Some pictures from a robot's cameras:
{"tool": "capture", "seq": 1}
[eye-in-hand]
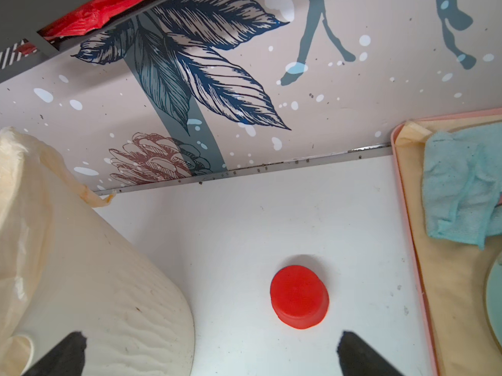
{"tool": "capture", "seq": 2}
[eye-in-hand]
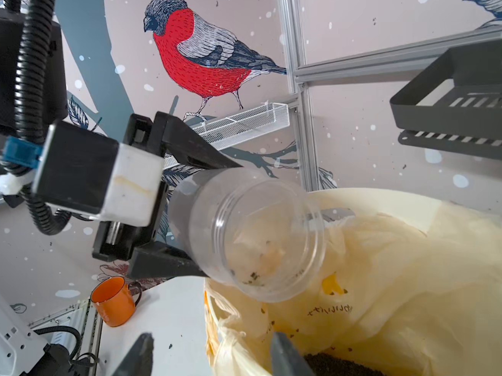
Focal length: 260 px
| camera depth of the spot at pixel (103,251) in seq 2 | 165 mm. |
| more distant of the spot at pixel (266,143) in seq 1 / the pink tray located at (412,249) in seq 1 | The spot at pixel (266,143) in seq 1. |
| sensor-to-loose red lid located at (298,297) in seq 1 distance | 328 mm. |
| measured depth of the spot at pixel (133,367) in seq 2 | 70 mm. |
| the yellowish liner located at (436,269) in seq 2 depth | 303 mm. |
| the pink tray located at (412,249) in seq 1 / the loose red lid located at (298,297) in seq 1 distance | 147 mm. |
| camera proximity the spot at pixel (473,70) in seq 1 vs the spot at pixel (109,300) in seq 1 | The spot at pixel (109,300) in seq 1. |
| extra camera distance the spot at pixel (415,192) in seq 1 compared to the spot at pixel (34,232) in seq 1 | 256 mm. |
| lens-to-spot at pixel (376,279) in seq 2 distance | 362 mm. |
